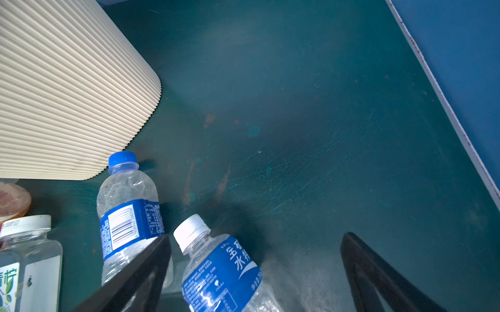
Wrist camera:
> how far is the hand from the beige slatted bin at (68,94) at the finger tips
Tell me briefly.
21.5 centimeters, roughly.
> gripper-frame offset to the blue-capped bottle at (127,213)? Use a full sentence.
Move the gripper 12.7 centimeters left, 5.5 centimeters down and 7.2 centimeters forward.
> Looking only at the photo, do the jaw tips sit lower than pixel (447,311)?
No.
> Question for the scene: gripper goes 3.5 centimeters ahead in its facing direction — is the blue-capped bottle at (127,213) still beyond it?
yes
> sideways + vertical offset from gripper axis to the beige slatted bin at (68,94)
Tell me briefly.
Move the gripper 17.6 centimeters left and 5.0 centimeters up.
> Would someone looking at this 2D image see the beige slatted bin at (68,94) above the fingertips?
Yes.
